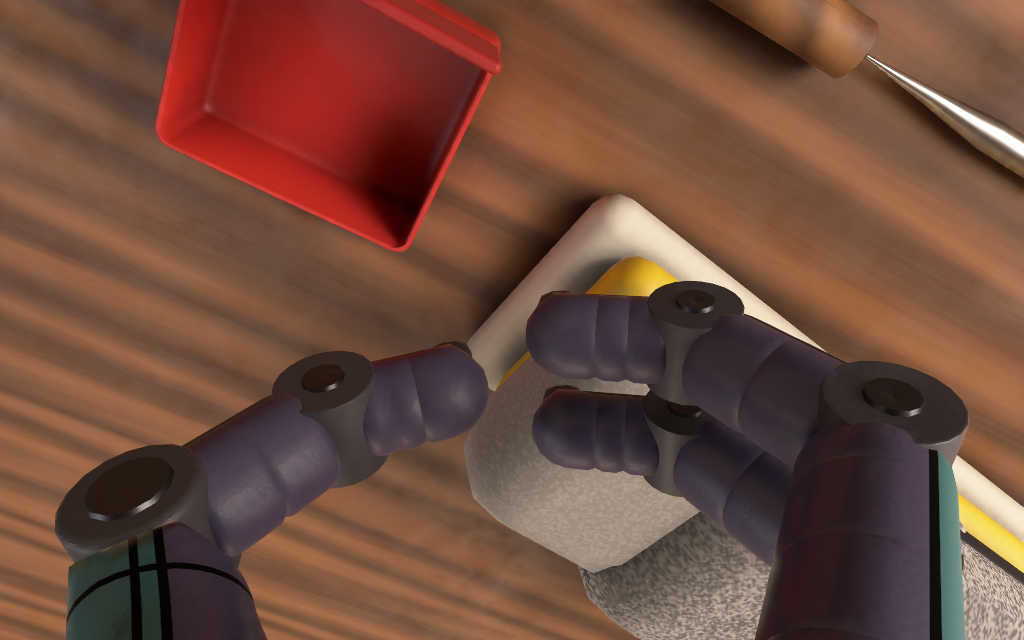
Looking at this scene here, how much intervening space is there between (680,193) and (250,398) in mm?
323

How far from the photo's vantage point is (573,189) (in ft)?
1.189

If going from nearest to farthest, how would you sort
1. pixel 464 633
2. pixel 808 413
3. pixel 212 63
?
pixel 808 413 → pixel 212 63 → pixel 464 633

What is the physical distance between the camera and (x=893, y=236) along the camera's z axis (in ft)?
1.207

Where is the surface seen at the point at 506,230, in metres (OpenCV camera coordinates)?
(-0.003, -0.052, 0.379)

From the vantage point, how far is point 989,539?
0.408m

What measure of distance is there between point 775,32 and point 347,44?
203 millimetres

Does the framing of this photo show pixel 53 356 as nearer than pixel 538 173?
No

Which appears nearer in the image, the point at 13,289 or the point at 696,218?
the point at 696,218

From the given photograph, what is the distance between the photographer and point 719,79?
32.6 centimetres

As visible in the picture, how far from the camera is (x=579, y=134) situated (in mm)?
345

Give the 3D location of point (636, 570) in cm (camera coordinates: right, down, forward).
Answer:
(5.6, 11.2, 29.1)

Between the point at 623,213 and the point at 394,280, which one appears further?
the point at 394,280

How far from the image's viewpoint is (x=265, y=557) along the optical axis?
0.566m

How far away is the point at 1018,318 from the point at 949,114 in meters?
0.156

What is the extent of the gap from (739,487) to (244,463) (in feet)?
0.174

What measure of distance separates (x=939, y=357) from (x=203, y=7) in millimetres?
457

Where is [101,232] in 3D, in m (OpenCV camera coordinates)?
(-0.249, -0.053, 0.394)

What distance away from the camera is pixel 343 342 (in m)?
0.431

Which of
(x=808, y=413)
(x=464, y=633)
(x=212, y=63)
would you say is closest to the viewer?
(x=808, y=413)

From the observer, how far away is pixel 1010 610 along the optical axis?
1.026 ft

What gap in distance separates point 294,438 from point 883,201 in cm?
37.4

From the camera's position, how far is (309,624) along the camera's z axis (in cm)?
62.1
